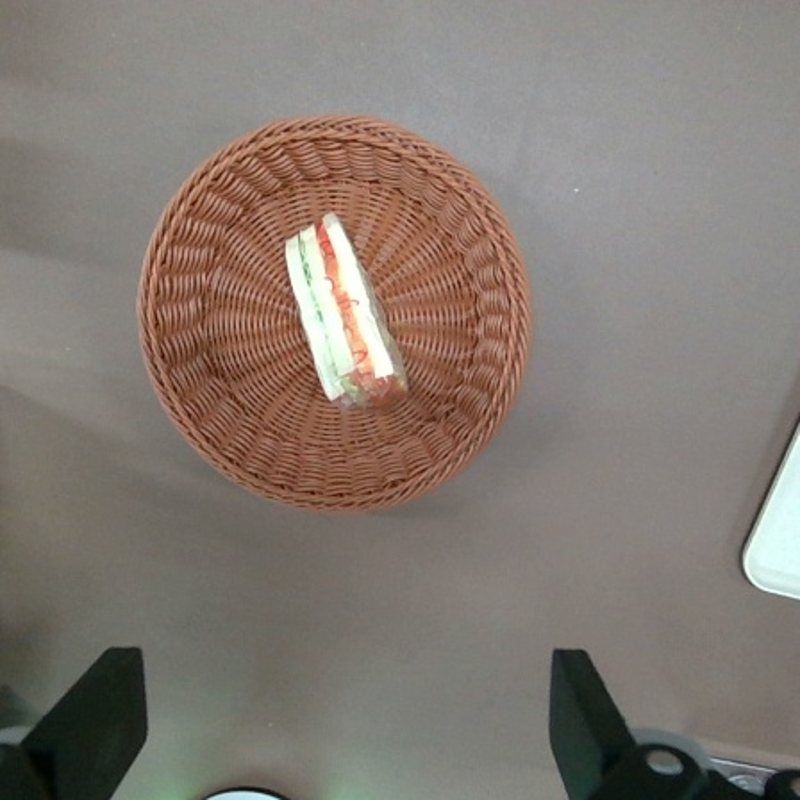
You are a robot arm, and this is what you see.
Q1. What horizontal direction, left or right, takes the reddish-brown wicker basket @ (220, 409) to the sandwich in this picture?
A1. Right.

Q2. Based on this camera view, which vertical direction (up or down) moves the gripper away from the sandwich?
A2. Down.

